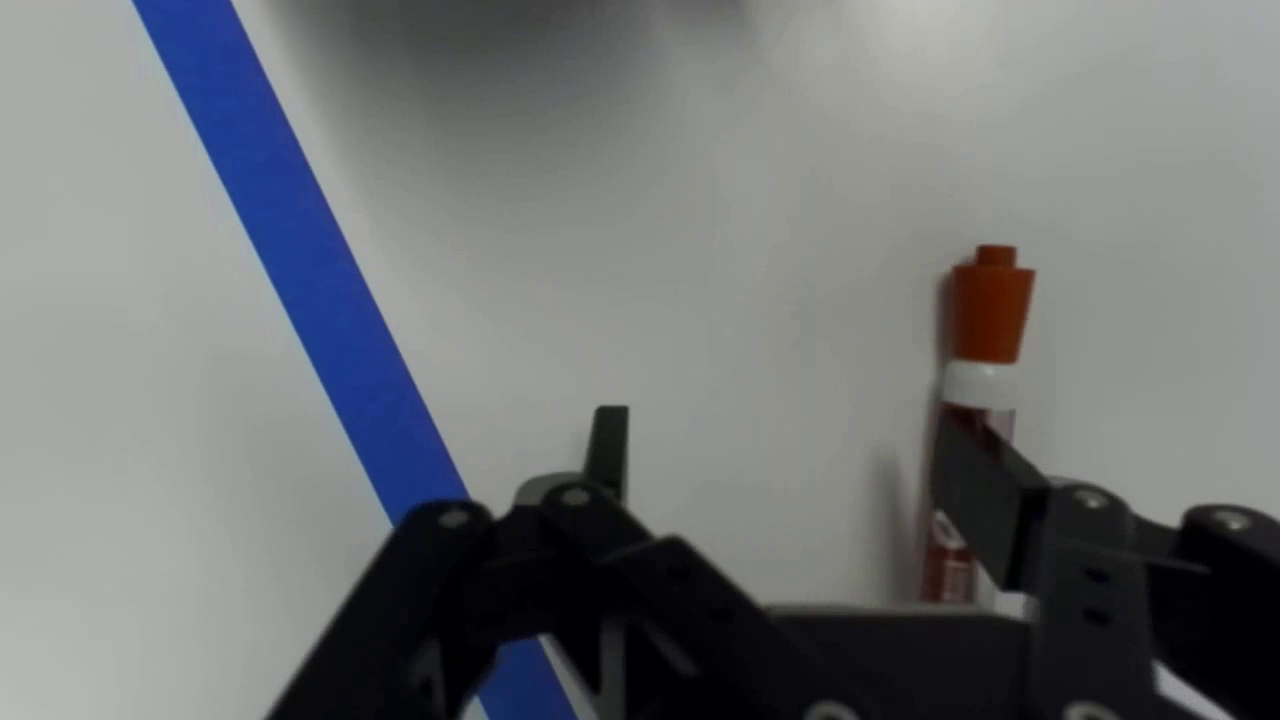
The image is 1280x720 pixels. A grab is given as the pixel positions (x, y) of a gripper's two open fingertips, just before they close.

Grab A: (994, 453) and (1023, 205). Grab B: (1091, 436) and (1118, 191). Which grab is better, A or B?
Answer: A

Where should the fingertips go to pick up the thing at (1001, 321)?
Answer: [[963, 465], [1009, 187]]

